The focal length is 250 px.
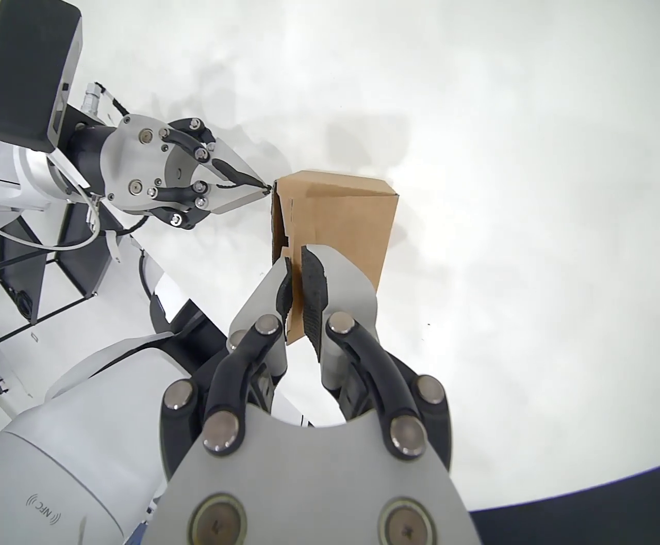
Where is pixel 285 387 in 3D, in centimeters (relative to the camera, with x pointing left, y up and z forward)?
(5.1, -19.6, 37.7)

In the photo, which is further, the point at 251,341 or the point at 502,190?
the point at 502,190

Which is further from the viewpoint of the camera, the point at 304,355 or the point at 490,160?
the point at 304,355

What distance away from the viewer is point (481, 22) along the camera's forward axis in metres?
0.162

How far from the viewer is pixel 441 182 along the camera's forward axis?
0.211 meters

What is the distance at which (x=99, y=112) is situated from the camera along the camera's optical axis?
0.946 ft

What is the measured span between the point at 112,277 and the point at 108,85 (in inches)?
60.75

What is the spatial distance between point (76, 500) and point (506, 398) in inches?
19.50

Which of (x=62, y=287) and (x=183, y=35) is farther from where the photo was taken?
(x=62, y=287)

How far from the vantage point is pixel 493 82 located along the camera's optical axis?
173 millimetres

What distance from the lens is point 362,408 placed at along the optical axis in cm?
7.3

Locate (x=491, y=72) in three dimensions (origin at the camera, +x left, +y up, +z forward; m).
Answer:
(-0.131, 0.141, 0.171)

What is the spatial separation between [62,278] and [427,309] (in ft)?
7.363

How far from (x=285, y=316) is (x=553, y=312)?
0.266 metres

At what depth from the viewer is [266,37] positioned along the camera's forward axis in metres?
0.208

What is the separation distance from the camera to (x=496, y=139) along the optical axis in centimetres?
18.6

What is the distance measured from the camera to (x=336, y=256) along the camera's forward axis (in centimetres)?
11.2
